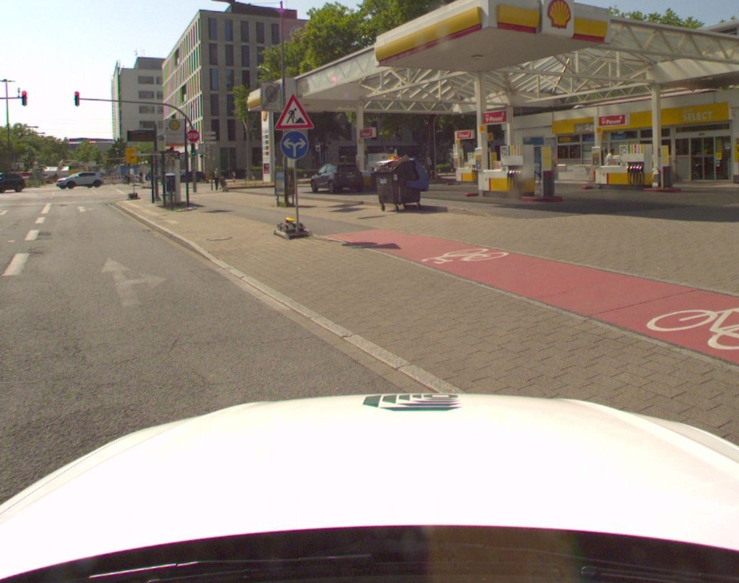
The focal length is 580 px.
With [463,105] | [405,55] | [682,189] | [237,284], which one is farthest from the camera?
[463,105]

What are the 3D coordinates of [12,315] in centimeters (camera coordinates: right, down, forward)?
(-390, 21, 677)

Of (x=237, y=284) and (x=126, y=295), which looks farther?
(x=237, y=284)

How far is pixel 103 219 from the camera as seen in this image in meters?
21.5

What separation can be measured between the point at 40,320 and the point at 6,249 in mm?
7945

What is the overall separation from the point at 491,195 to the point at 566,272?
15.0 meters

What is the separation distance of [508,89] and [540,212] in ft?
75.6

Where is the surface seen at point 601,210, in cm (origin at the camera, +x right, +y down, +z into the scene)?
(640, -219, 1547)

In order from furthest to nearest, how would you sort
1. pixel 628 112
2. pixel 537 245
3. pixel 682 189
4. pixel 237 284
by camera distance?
pixel 628 112 > pixel 682 189 > pixel 537 245 > pixel 237 284

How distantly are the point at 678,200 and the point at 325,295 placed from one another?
15689 millimetres

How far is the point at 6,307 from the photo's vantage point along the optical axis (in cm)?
724

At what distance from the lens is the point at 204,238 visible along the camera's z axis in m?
13.1

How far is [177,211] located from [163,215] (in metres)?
1.31

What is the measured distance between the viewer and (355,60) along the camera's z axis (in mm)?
23033

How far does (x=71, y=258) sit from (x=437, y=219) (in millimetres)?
7828

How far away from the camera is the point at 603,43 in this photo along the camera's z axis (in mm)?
16388

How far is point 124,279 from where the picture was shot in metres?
8.88

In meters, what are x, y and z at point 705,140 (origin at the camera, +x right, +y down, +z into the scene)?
(16.02, -6.98, 25.93)

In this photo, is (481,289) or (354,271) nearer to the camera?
(481,289)

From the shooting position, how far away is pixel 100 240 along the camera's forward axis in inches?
564

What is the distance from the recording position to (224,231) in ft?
47.2

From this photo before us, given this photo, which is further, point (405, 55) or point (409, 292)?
point (405, 55)

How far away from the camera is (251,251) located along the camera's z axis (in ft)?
36.6
